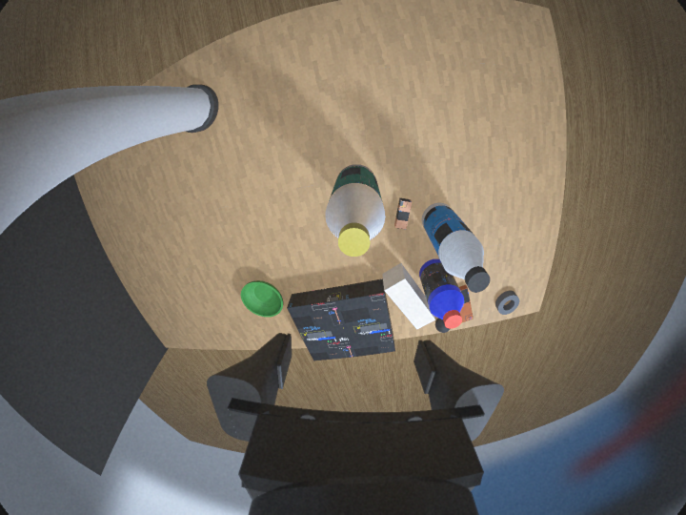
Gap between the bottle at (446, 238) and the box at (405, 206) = 2.8 centimeters
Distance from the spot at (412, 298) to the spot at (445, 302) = 8.6 centimeters
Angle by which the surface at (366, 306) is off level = 0°
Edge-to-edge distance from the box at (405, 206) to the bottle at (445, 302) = 9.1 centimeters
